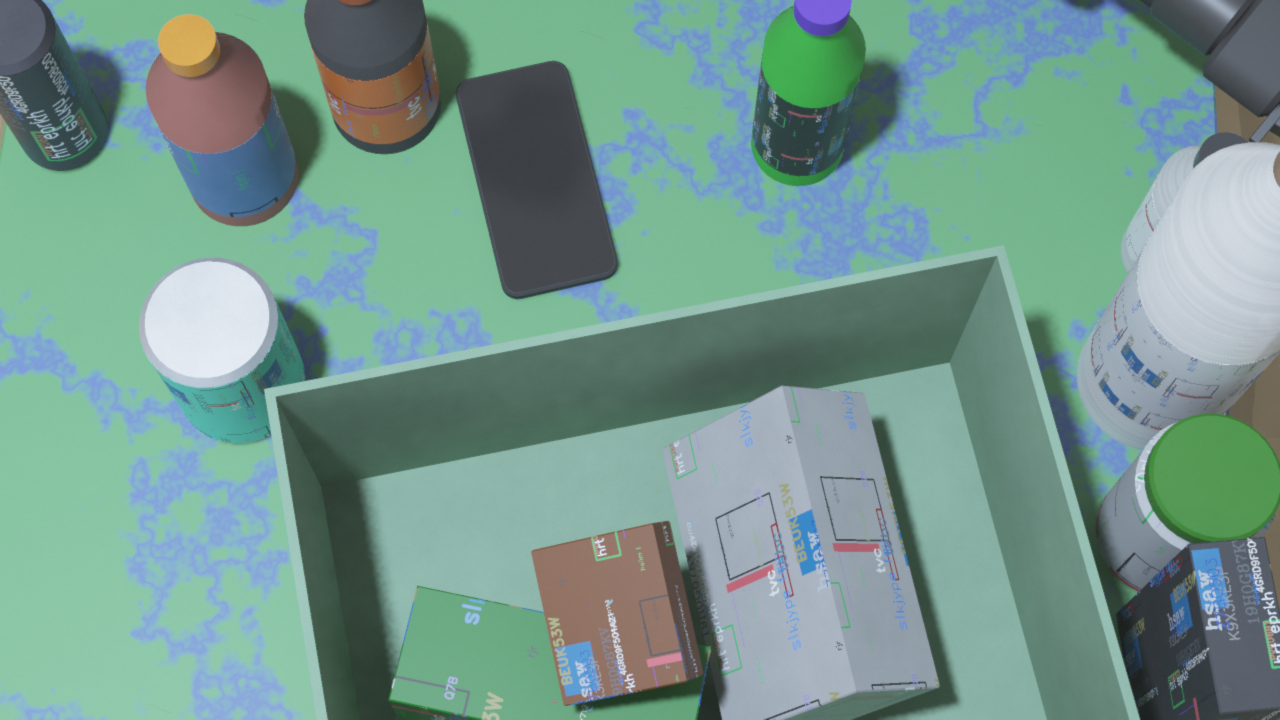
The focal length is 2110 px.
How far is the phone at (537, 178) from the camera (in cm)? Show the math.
Real size ~ 6.9 cm
Edge pixels: (479, 193), (592, 165)
Apparent size = sqrt((592 - 479)**2 + (193 - 165)**2) = 116 px
Depth = focal length * real size / apparent size = 2110 * 6.9 / 116 = 125.5 cm
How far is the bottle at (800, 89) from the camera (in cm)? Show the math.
Real size ~ 5.5 cm
Edge pixels: (758, 84), (855, 97)
Apparent size = sqrt((855 - 758)**2 + (97 - 84)**2) = 98 px
Depth = focal length * real size / apparent size = 2110 * 5.5 / 98 = 118.4 cm
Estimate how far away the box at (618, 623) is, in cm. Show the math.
Real size ~ 7.8 cm
Edge pixels: (600, 535), (633, 691)
Apparent size = sqrt((633 - 600)**2 + (691 - 535)**2) = 159 px
Depth = focal length * real size / apparent size = 2110 * 7.8 / 159 = 103.5 cm
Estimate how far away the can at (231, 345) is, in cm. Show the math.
Real size ~ 7.1 cm
Edge pixels: (165, 383), (282, 316)
Apparent size = sqrt((282 - 165)**2 + (383 - 316)**2) = 135 px
Depth = focal length * real size / apparent size = 2110 * 7.1 / 135 = 111.0 cm
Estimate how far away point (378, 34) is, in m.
1.156
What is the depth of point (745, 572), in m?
1.114
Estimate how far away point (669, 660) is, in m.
1.032
